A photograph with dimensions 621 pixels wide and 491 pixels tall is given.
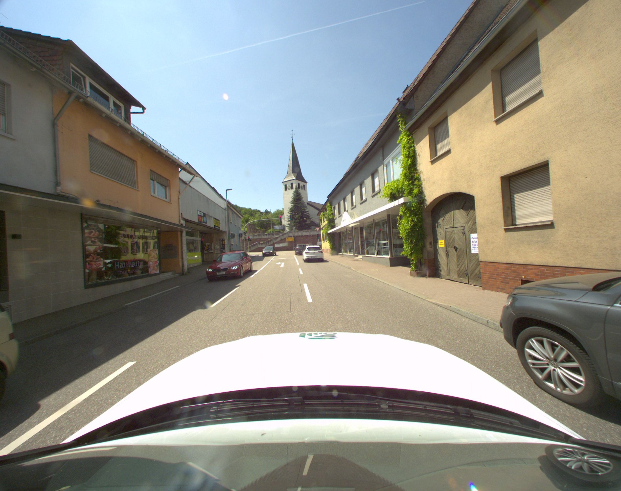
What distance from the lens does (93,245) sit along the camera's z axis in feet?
26.3

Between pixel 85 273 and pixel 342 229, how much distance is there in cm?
1806

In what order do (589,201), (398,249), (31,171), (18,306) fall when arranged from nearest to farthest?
(18,306) → (589,201) → (31,171) → (398,249)

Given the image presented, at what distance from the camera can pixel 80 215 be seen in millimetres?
7531

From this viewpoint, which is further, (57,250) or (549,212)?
(57,250)

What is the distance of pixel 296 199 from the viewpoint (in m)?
71.2

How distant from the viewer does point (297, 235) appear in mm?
63607

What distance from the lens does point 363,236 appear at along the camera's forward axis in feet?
66.5

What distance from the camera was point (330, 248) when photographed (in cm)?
3186

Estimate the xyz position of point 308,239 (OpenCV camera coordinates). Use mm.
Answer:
(-1707, -1192, 64465)

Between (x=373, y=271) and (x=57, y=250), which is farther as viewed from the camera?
(x=373, y=271)

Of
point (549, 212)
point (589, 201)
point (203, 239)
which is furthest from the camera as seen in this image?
point (203, 239)

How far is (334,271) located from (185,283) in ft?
25.5

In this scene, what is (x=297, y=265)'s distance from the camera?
17369mm

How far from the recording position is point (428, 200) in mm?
8857

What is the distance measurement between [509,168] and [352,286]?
539cm

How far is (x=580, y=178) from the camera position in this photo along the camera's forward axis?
4.18 m

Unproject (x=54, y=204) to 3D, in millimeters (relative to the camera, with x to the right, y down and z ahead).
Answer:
(-7516, -1136, 6709)

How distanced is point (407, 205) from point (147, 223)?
37.0 feet

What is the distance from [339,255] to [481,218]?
60.3 feet

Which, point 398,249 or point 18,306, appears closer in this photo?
point 18,306

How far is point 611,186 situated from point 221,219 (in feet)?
84.8

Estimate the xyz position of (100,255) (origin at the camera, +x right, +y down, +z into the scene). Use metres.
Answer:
(-7.57, 0.39, 8.19)
